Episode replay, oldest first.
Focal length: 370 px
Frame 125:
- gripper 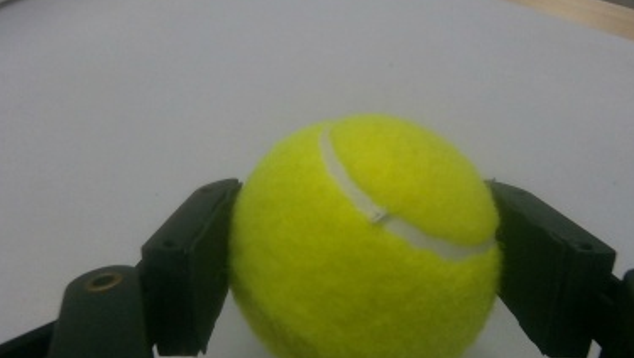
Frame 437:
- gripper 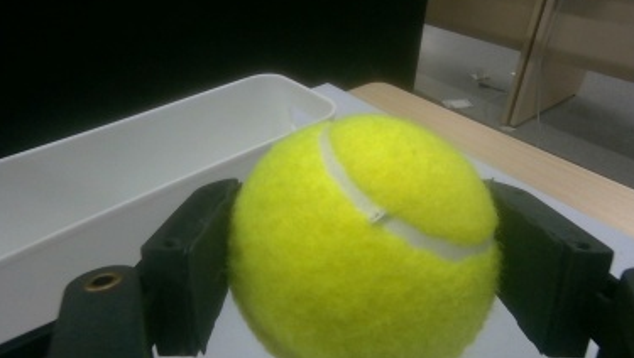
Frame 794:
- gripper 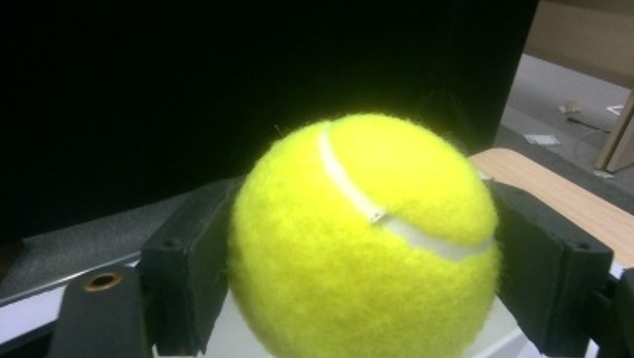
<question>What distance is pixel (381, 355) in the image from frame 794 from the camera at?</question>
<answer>The depth is 7.2cm.</answer>
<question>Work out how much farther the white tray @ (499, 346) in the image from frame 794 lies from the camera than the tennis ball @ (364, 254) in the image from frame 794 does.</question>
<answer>Roughly 7.8cm farther from the camera.</answer>
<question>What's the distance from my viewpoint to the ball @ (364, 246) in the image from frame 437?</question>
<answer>Its depth is about 6.9cm.</answer>
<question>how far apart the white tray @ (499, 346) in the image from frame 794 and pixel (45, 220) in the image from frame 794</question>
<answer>I get 126.9cm.</answer>
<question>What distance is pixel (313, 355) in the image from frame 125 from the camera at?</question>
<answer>About 7.4cm from the camera.</answer>
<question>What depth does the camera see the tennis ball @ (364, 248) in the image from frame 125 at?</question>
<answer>I'd say 7.0cm.</answer>
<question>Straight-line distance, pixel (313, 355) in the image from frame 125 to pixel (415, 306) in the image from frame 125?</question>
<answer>Around 2.3cm, point to point.</answer>
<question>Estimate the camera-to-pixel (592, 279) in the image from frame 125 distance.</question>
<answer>It's 6.7cm away.</answer>
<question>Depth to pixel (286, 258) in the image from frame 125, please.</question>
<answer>It's about 7.3cm away.</answer>
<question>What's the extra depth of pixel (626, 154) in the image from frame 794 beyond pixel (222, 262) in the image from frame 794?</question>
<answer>Something like 134.2cm.</answer>
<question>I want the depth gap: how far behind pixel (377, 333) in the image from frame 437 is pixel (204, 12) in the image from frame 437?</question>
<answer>By about 99.5cm.</answer>
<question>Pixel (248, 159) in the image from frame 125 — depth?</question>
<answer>Maybe 18.9cm.</answer>
